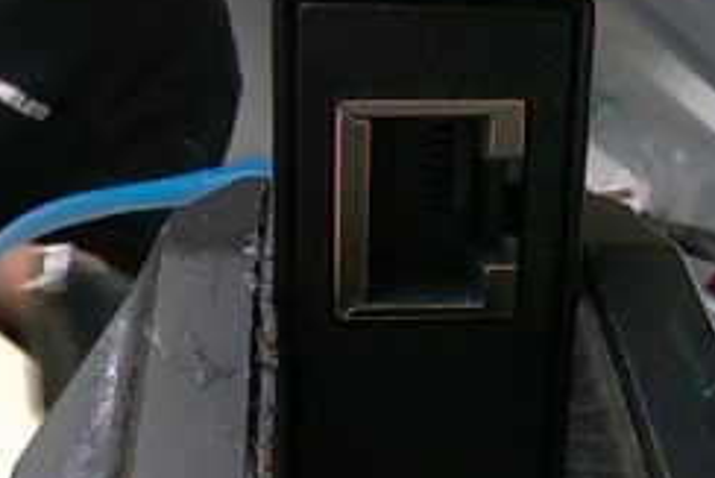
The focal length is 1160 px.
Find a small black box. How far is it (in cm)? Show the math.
Position in the image: (432, 48)
Edge pixels: (279, 346), (569, 346)
Apparent span = 569 - 279 = 290 px
Real span ~ 1.9 cm
Depth = focal length * real span / apparent span = 1160 * 1.9 / 290 = 7.6 cm
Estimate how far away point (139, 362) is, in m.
0.072
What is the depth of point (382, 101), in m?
0.073
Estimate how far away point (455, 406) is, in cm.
7.5
